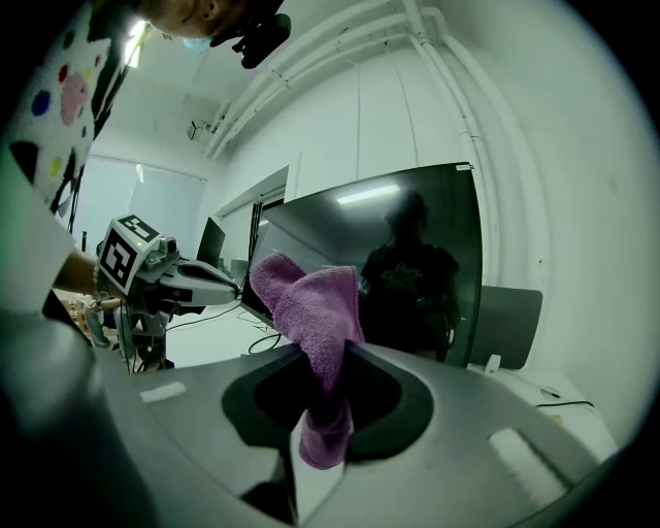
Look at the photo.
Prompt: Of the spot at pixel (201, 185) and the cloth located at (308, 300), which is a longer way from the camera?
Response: spot at pixel (201, 185)

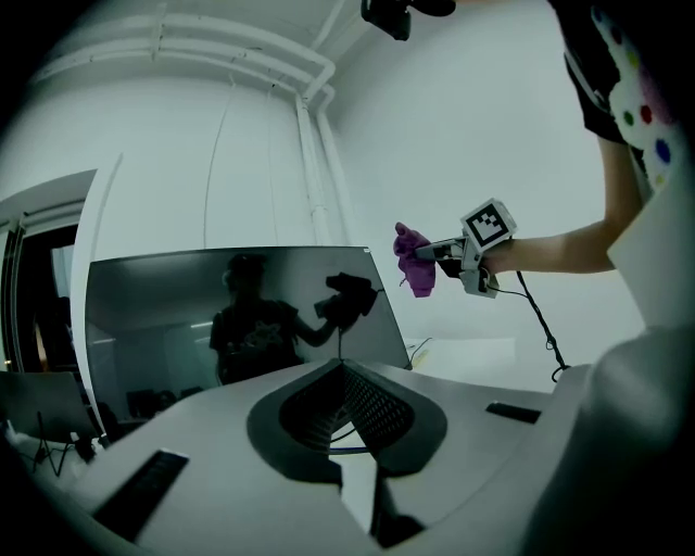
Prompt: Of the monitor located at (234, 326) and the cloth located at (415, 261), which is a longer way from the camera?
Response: cloth

